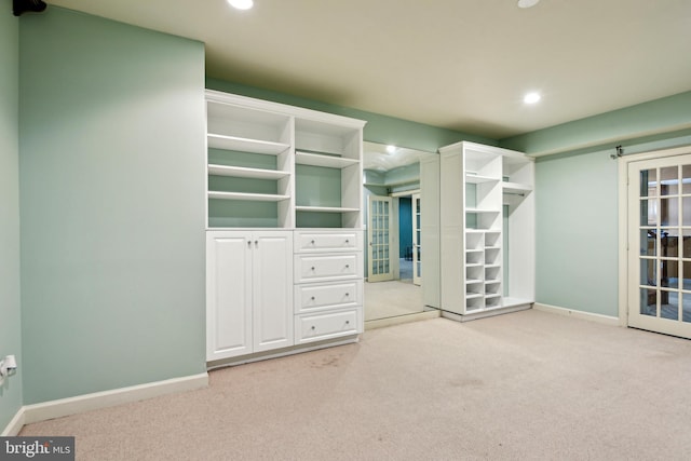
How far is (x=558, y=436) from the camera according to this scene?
1.82 m

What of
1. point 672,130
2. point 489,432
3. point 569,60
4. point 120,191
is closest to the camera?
point 489,432

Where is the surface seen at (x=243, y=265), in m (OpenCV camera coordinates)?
(-0.85, 0.29, 2.73)

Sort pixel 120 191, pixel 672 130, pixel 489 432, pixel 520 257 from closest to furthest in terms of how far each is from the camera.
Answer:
pixel 489 432
pixel 120 191
pixel 672 130
pixel 520 257

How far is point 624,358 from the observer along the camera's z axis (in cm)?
296

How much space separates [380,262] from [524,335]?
4.18m

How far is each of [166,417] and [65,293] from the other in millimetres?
1007

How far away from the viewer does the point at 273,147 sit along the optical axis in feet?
9.75

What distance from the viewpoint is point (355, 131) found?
3.41 meters

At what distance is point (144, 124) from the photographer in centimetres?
228

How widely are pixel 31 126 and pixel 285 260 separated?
6.21 feet

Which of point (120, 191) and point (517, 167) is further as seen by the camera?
point (517, 167)

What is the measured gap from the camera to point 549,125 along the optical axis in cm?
445

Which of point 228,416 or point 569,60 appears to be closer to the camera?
point 228,416

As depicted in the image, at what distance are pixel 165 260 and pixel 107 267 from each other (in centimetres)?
34

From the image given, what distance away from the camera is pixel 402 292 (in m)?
6.20

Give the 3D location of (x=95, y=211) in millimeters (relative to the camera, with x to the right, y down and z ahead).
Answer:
(-1629, -127, 2137)

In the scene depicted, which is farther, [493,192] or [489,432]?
[493,192]

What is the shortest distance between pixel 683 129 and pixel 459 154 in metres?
2.26

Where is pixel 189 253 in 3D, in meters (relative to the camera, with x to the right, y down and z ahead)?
(-1.15, 0.17, 2.41)

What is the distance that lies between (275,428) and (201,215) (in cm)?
153

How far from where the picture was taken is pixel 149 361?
228 centimetres

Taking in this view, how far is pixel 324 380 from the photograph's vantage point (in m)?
2.52
